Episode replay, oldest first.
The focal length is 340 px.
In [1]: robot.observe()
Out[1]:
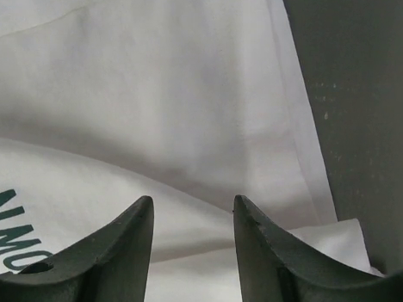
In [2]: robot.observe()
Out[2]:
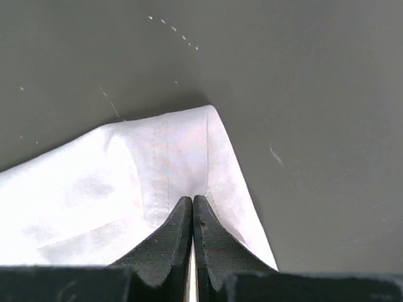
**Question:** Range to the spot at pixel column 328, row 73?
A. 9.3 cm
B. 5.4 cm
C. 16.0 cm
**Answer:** C

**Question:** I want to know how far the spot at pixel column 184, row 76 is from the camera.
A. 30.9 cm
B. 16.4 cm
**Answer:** B

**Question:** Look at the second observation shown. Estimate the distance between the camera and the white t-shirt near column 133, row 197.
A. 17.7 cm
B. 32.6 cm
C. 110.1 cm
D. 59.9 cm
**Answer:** A

